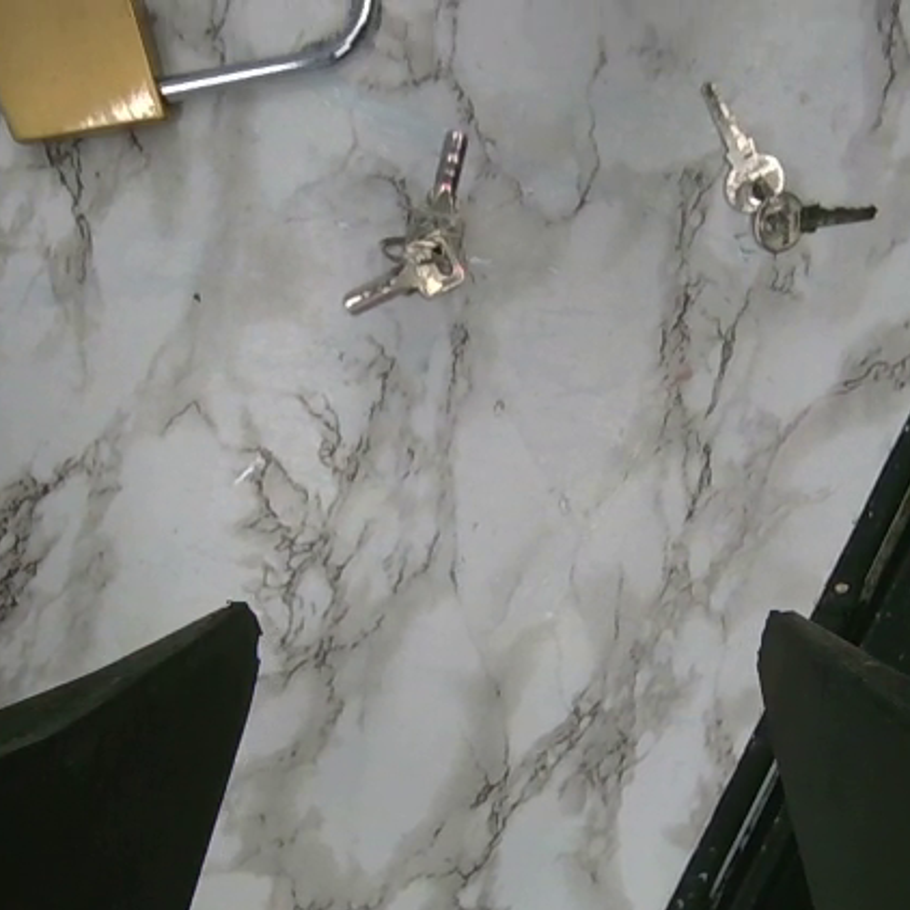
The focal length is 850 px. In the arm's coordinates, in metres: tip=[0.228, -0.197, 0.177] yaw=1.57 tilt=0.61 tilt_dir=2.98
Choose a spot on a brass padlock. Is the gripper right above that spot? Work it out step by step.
Brass padlock: pixel (70, 63)
Going straight down, the gripper lands at: (474, 454)
Gap right in the picture ≈ -0.114 m
Gap up in the picture ≈ 0.122 m
Picture right, in the arm's axes = (cos(yaw), sin(yaw)) = (cos(1.57), sin(1.57)) = (0.001, 1.000)
Picture up, in the arm's axes = (-sin(yaw), cos(yaw)) = (-1.000, 0.001)
Move = gap right × picture right + gap up × picture up = -0.114 × (0.001, 1.000) + 0.122 × (-1.000, 0.001) = (-0.122, -0.114) m
Target = tip + move = (0.228, -0.197) + (-0.122, -0.114) = (0.106, -0.311) m
Distance to move = √((-0.122)² + (-0.114)²) = 0.167 m
Lined up (within 0.02 m)? 0.167 ≥ 0.02, so no
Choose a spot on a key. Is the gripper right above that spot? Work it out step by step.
Key: pixel (755, 177)
Going straight down, the gripper lands at: (474, 454)
Gap right in the picture ≈ 0.099 m
Gap up in the picture ≈ 0.094 m
Picture right, in the arm's axes = (cos(yaw), sin(yaw)) = (cos(1.57), sin(1.57)) = (0.001, 1.000)
Picture up, in the arm's axes = (-sin(yaw), cos(yaw)) = (-1.000, 0.001)
Move = gap right × picture right + gap up × picture up = 0.099 × (0.001, 1.000) + 0.094 × (-1.000, 0.001) = (-0.094, 0.099) m
Target = tip + move = (0.228, -0.197) + (-0.094, 0.099) = (0.134, -0.098) m
Distance to move = √((-0.094)² + 0.099²) = 0.137 m
Lined up (within 0.02 m)? 0.137 ≥ 0.02, so no
